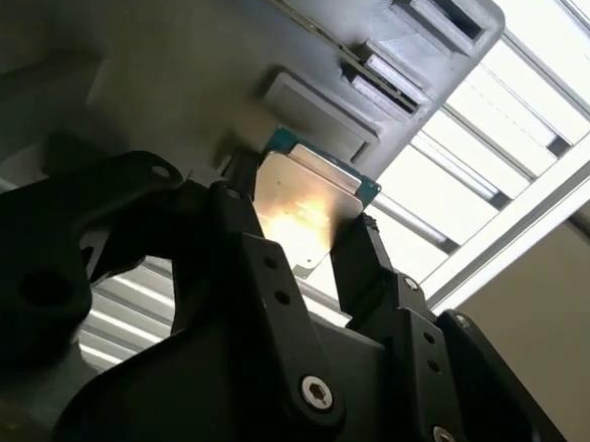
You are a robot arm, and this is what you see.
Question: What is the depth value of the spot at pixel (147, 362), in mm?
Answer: 64 mm from the camera.

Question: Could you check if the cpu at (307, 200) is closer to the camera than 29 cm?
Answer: yep

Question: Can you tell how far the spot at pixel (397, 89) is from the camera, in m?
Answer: Roughly 0.167 m.

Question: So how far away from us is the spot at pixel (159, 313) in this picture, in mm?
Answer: About 275 mm.

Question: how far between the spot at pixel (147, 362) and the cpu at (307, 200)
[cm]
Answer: Approximately 9.1 cm.

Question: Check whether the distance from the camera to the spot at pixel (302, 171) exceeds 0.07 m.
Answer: yep

